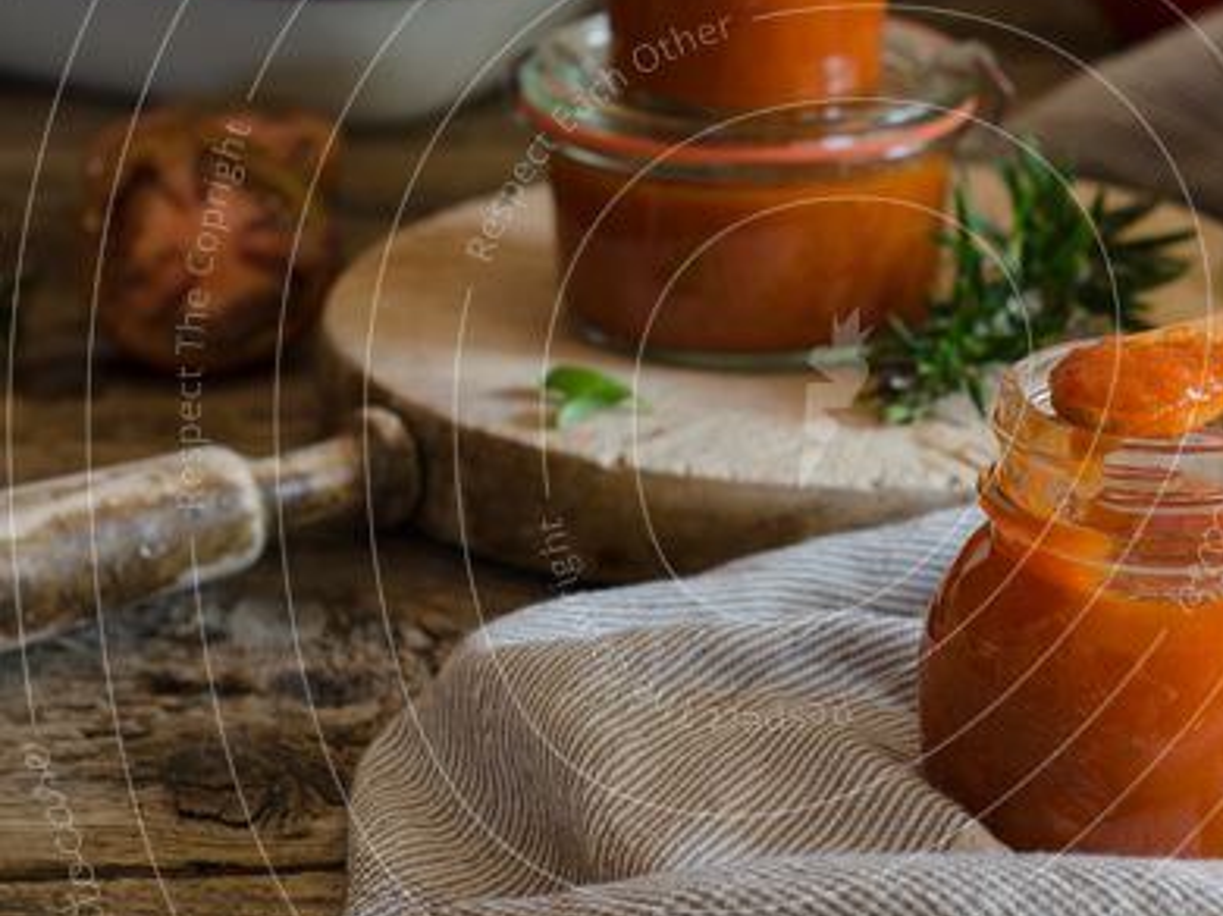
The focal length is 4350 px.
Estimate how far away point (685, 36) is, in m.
0.967
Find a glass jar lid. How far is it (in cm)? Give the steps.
Location: (763, 133)
Edges: (525, 108), (1001, 95)
Span in the image = √((1001 − 525)² + (108 − 95)²) = 476 px
Real span ≈ 10.7 cm
Depth = focal length × real span / span in the image = 4350 × 10.7 / 476 = 97.8 cm
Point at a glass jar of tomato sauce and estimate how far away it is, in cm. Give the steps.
Location: (1152, 638)
Edges: (1139, 851), (1164, 443)
Span in the image = √((1164 − 1139)² + (851 − 443)²) = 409 px
Real span ≈ 7.3 cm
Depth = focal length × real span / span in the image = 4350 × 7.3 / 409 = 77.6 cm
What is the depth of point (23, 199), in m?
1.159
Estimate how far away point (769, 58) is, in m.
0.968
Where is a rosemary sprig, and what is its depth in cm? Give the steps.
Location: (1020, 287)
Edges: (863, 396), (1152, 199)
Span in the image = √((1152 − 863)² + (396 − 199)²) = 350 px
Real span ≈ 8.1 cm
Depth = focal length × real span / span in the image = 4350 × 8.1 / 350 = 100.7 cm
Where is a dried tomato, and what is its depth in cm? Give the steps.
Location: (208, 233)
Edges: (158, 368), (255, 114)
Span in the image = √((255 − 158)² + (368 − 114)²) = 272 px
Real span ≈ 6.5 cm
Depth = focal length × real span / span in the image = 4350 × 6.5 / 272 = 104.0 cm
